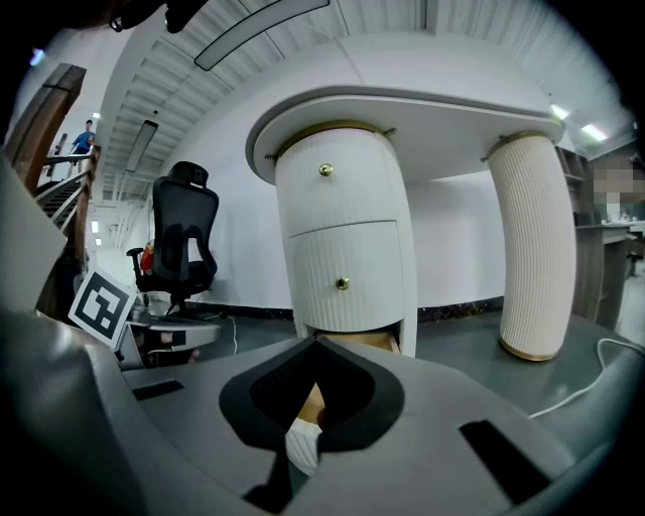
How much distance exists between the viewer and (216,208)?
102.2 cm

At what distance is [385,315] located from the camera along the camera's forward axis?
0.951ft

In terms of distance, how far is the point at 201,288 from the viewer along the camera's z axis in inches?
34.02

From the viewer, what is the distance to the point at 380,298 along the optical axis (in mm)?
287

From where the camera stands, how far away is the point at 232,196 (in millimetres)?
1078

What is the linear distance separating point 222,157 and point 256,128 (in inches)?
51.48

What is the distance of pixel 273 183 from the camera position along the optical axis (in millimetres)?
545

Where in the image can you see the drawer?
[365, 341]

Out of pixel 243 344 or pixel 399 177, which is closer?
pixel 399 177

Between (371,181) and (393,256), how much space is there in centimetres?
15.9

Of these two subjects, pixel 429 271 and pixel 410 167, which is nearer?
pixel 410 167

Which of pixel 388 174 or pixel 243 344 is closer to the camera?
pixel 388 174

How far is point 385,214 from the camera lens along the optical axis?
0.939 ft

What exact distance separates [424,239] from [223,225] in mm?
1429

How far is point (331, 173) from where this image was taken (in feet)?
0.92

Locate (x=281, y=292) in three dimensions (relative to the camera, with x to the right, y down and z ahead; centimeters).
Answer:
(-25.2, 20.4, 97.0)

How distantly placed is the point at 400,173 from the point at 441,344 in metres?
0.67

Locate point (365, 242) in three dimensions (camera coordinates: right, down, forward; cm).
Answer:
(8.6, -3.7, 28.2)
